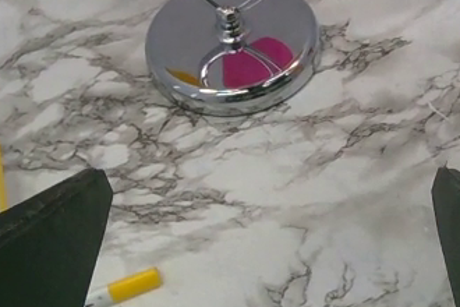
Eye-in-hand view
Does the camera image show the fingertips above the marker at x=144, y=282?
Yes.
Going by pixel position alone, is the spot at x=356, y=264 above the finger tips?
No.
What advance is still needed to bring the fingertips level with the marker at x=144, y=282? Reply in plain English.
The marker at x=144, y=282 is 5.6 cm ahead.
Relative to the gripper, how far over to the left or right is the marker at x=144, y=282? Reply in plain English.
About 8.8 cm to the left, I think.
